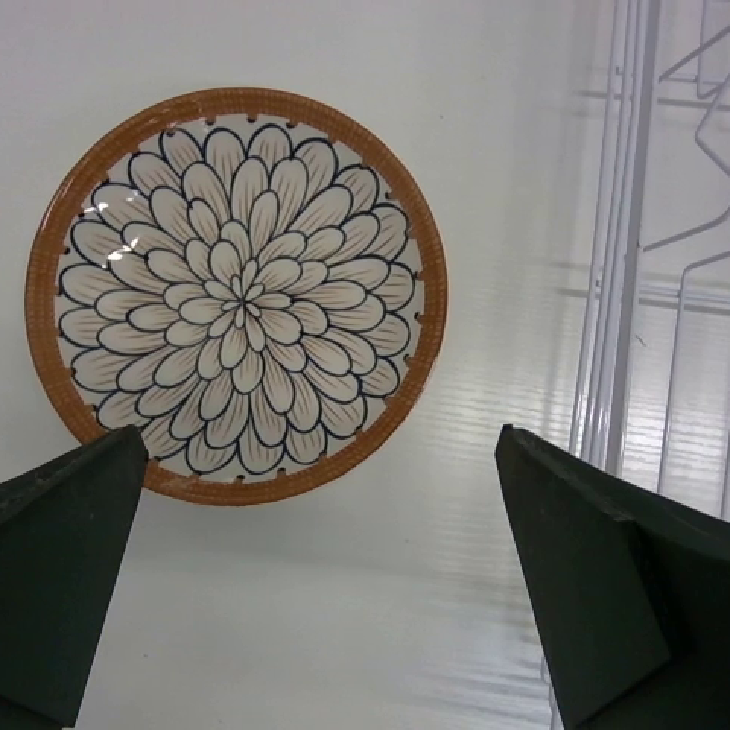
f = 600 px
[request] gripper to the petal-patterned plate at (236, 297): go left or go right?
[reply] Left
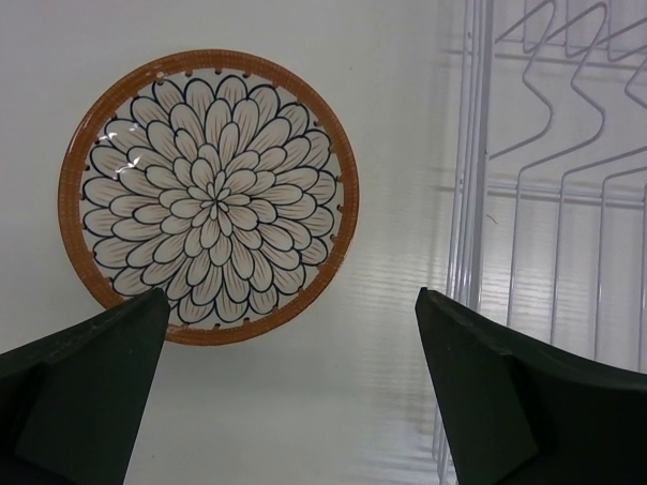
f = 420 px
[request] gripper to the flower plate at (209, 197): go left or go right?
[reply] Left
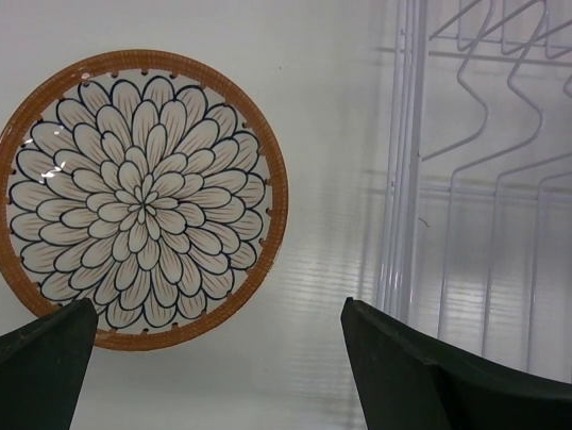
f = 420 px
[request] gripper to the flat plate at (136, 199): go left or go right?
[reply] Left
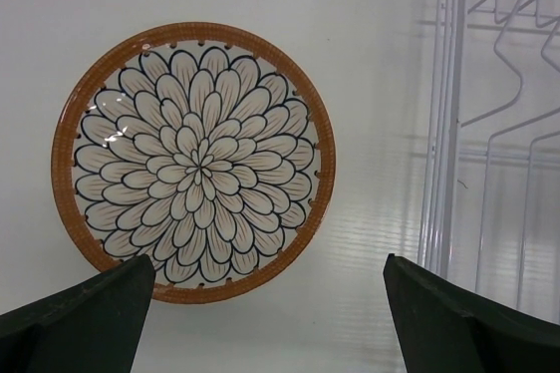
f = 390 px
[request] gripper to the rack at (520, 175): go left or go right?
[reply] Right
